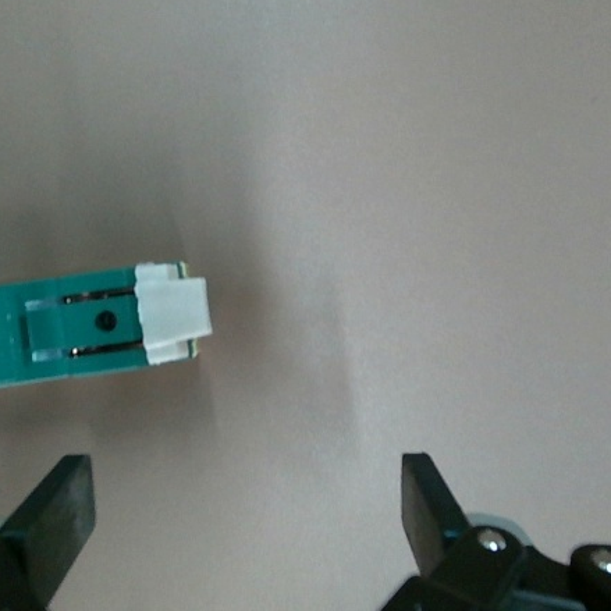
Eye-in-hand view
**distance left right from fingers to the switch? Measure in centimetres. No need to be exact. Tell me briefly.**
Probably 10 cm to the left.

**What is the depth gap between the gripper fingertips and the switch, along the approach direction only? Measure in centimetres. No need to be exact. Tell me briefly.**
The switch: 7 cm.

